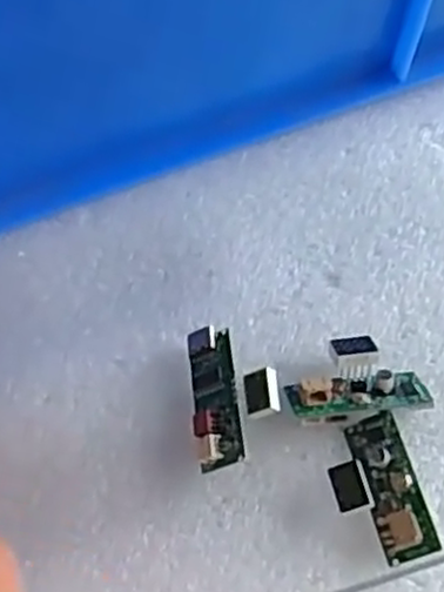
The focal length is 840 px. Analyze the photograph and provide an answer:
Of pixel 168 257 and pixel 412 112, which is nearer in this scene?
pixel 168 257

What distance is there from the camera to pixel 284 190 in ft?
0.892

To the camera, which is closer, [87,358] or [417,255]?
[87,358]

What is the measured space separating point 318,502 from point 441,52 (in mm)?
171

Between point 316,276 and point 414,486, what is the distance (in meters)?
0.072

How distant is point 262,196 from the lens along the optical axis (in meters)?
0.270

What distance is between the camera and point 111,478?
0.729 feet

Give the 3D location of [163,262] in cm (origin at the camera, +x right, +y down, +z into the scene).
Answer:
(-1.8, -1.0, 25.7)

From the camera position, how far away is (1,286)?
25.1cm

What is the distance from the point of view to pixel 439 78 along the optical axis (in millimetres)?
298

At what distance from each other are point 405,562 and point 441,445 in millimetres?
35

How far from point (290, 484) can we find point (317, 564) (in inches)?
0.85

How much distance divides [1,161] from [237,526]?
0.123 meters

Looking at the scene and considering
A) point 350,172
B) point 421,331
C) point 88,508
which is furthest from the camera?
point 350,172

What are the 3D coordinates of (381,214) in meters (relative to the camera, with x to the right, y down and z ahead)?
(0.051, -0.026, 0.272)

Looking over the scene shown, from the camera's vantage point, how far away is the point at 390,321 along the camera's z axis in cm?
25.0

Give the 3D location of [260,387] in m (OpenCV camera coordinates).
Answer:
(0.010, 0.025, 0.229)

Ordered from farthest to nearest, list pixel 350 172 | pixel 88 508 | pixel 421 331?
pixel 350 172
pixel 421 331
pixel 88 508

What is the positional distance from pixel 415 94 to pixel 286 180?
0.197 feet

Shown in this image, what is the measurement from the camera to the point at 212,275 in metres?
0.255

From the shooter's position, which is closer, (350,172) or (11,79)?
(11,79)

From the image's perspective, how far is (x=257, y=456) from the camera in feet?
0.739

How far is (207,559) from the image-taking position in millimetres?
211
